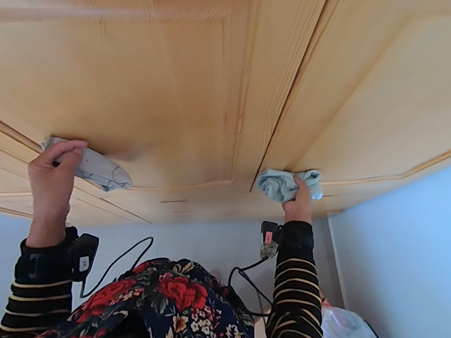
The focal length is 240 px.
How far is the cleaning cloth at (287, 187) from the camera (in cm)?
57.1
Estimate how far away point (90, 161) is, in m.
0.400
